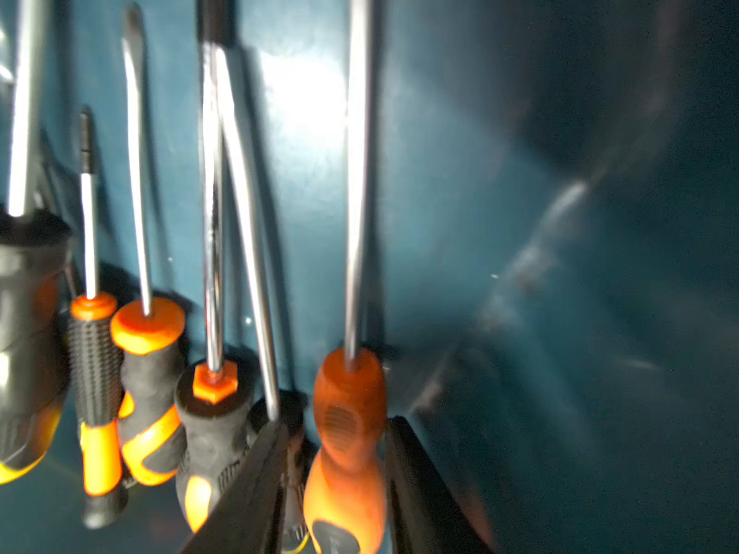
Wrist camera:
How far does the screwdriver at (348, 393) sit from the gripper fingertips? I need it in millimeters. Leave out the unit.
19
